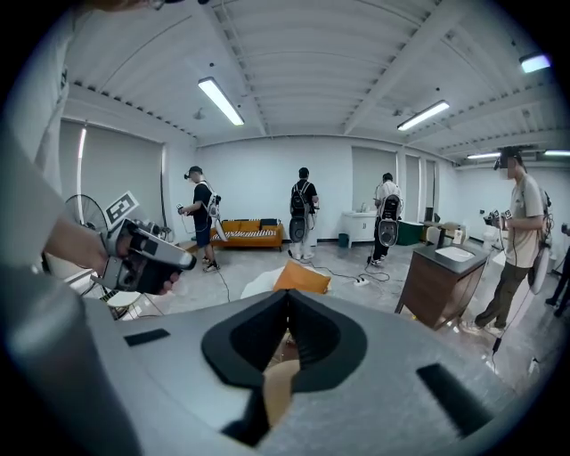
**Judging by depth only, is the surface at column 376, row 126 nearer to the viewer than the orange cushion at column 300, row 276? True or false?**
False

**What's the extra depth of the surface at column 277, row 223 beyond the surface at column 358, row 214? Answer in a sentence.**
Compared with the surface at column 358, row 214, the surface at column 277, row 223 is farther from the lens by 53 cm.

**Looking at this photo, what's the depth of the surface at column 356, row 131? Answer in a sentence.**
In camera coordinates, the surface at column 356, row 131 has a depth of 278 cm.

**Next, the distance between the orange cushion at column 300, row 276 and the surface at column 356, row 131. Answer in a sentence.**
The direct distance between the orange cushion at column 300, row 276 and the surface at column 356, row 131 works out to 367 cm.

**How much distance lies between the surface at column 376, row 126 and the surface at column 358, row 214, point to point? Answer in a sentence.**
As the crow flies, the surface at column 376, row 126 to the surface at column 358, row 214 is 217 cm.

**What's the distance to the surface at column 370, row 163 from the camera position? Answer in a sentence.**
The z-distance from the camera to the surface at column 370, row 163 is 320 cm.

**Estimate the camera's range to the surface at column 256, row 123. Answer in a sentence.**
The camera sees the surface at column 256, row 123 at a depth of 238 cm.

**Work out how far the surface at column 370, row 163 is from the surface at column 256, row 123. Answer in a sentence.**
Between the surface at column 370, row 163 and the surface at column 256, row 123, the distance is 311 cm.

